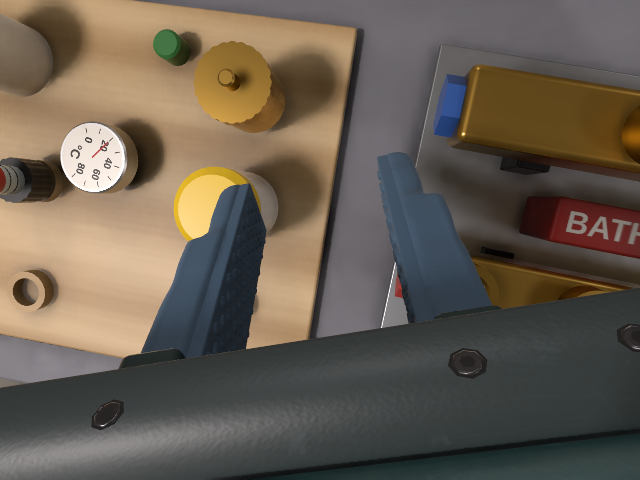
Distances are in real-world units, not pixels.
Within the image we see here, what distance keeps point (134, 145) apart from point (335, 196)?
121 mm

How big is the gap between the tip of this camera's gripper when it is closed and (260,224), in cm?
2.2

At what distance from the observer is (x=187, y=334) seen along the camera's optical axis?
9.3 cm

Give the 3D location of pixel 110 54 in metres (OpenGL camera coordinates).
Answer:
(-0.126, 0.111, -0.272)

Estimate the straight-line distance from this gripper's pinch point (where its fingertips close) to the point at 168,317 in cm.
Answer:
7.0

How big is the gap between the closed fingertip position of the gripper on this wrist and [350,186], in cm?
12.4

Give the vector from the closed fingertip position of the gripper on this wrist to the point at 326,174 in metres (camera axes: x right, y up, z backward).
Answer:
(0.004, 0.023, -0.114)

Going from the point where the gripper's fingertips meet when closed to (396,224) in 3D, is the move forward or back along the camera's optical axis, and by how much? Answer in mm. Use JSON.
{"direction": "back", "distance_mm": 42}

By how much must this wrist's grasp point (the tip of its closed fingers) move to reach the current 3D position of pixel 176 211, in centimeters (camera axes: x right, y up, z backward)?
(-7.0, -0.1, -6.9)

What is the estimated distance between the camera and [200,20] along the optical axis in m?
0.27

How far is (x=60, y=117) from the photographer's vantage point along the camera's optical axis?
280mm

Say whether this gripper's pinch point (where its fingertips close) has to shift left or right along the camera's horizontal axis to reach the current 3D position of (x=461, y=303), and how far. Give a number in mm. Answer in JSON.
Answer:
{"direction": "right", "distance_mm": 26}

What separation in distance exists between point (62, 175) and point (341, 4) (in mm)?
199

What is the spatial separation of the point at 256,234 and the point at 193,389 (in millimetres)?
82

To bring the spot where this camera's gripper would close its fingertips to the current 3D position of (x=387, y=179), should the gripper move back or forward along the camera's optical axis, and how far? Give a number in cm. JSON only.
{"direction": "back", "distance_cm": 2.2}

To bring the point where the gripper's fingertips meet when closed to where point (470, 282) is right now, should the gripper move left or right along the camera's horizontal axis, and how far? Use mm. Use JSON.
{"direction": "right", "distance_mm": 29}

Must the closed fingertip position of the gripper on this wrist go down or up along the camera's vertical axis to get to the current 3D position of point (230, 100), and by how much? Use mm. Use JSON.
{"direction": "up", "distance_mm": 51}

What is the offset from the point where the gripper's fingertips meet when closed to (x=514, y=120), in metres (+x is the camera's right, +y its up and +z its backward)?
(0.084, 0.036, -0.042)

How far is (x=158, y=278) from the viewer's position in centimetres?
28.3

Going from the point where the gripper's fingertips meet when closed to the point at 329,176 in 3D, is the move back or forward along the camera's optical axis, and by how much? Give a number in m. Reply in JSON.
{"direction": "forward", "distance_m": 0.114}
